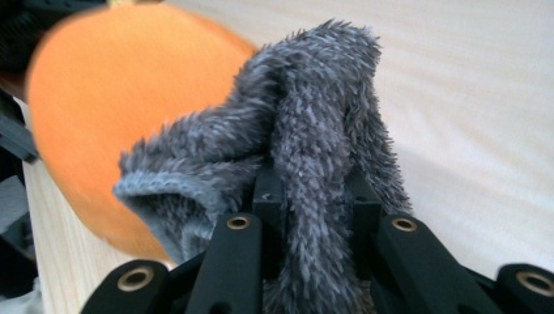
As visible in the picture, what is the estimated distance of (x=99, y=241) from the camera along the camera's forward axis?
0.610 feet

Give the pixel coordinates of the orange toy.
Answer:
(111,98)

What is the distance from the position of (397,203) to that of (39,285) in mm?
214

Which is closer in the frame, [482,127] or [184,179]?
[184,179]

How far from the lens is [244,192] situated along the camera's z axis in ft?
0.276

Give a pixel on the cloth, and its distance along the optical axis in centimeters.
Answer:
[307,131], 8.0 centimeters

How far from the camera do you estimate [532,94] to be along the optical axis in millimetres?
174

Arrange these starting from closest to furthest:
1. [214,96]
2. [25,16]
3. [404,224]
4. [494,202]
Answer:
[404,224], [214,96], [494,202], [25,16]

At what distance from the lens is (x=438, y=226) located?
0.138 m

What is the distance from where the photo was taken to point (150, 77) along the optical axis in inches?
4.53

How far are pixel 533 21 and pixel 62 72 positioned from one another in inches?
12.18

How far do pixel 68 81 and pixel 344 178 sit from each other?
4.48 inches

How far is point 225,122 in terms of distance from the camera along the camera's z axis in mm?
83

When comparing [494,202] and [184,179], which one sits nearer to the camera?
[184,179]

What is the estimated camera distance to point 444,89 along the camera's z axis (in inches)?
7.67

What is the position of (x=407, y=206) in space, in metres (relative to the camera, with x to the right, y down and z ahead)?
(0.045, 0.017, 0.099)

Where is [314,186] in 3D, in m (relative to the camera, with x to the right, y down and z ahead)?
(0.010, 0.008, 0.075)

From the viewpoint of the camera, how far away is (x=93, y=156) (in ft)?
0.359

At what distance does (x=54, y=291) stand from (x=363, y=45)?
0.705ft
